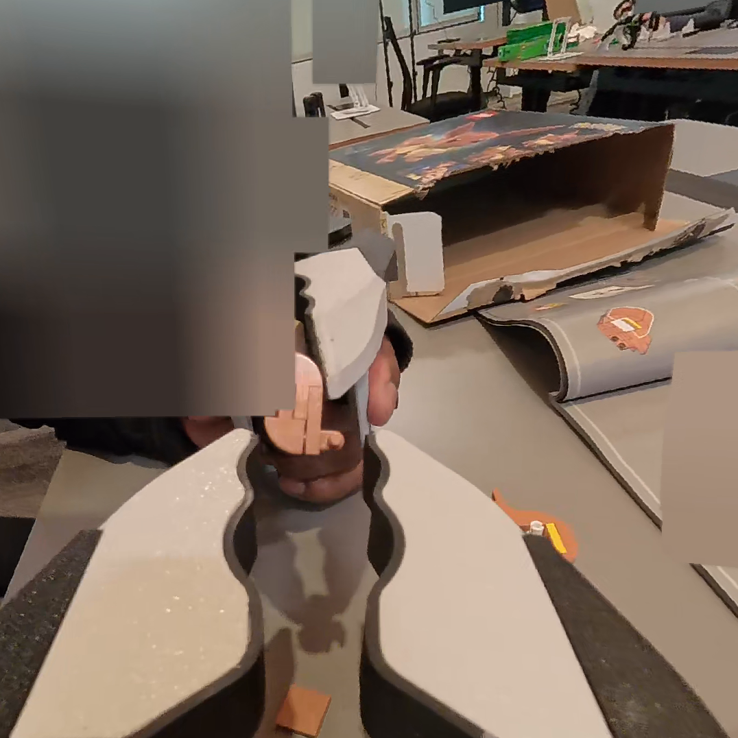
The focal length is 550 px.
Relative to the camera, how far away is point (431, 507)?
0.099 meters

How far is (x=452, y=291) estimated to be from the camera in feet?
1.565

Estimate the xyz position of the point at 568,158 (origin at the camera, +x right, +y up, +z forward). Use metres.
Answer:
(0.196, 0.201, 0.645)

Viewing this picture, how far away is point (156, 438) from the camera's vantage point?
12.20 inches

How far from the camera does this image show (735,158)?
690 millimetres

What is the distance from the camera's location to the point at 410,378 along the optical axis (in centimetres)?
37.2

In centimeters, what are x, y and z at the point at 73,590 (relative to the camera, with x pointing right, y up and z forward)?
(-4.4, -3.3, 7.2)

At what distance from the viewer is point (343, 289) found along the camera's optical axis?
0.174m

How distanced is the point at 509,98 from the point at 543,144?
510.3 cm

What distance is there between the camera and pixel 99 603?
0.071m

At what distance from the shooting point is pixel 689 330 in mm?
314

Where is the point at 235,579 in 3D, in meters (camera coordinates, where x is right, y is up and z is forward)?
(-0.021, -0.033, 0.078)

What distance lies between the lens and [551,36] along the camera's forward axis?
11.719ft
